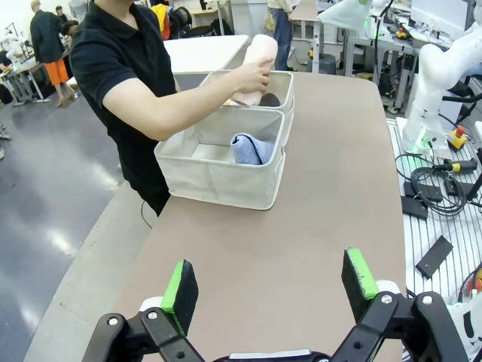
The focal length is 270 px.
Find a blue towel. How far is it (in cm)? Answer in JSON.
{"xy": [250, 151], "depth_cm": 56.3}
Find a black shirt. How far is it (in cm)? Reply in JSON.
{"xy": [46, 26], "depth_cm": 250.3}
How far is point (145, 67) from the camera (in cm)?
65.4
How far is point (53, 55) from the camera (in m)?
2.775
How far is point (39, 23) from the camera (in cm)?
242.7
